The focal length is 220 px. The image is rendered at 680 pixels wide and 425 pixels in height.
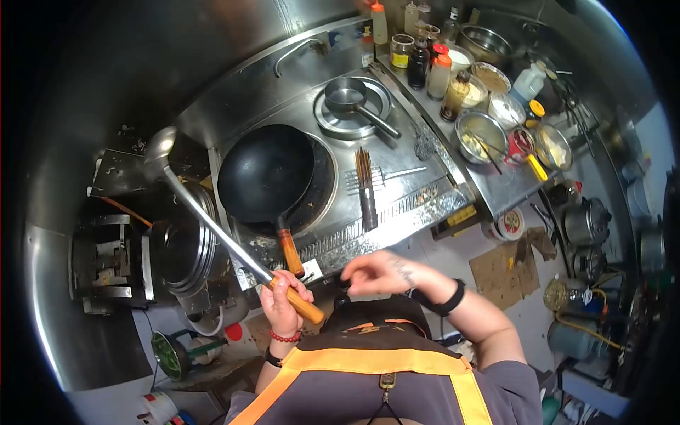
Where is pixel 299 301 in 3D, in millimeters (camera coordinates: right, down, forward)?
(-82, 135, 344)

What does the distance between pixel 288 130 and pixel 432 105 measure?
0.54m

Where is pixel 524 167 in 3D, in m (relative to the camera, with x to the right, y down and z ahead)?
(0.665, -0.204, 0.604)

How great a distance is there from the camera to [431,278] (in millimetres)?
319

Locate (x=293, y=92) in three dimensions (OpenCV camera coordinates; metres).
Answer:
(-0.254, -0.597, 0.858)

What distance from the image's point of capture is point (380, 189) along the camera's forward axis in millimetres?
751

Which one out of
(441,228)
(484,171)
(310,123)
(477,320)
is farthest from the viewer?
(441,228)

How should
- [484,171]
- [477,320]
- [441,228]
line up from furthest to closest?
[441,228] > [484,171] > [477,320]

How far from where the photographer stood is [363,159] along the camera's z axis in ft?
2.35

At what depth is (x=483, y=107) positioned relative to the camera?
2.197 feet

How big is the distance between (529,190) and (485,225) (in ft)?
2.74

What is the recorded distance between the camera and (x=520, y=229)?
1.13 meters

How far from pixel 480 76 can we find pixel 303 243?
97.4 cm

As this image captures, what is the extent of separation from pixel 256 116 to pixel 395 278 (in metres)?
0.86

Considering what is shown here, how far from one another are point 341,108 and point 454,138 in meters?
0.43

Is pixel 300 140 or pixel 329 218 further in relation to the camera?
pixel 329 218

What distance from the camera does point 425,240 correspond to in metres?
1.44

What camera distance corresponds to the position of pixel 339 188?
0.76 meters

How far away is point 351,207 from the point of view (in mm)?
743

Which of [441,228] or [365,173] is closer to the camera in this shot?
[365,173]

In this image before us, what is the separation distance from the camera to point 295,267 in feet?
1.66

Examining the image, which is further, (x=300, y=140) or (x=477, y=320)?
(x=300, y=140)

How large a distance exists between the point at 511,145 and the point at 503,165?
0.09 metres
